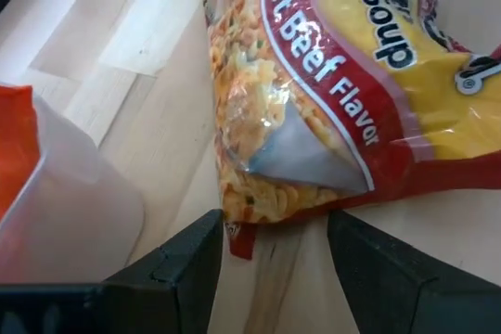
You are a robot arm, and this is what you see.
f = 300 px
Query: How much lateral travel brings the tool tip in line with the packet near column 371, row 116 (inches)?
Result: Looks like 0.9 inches to the right.
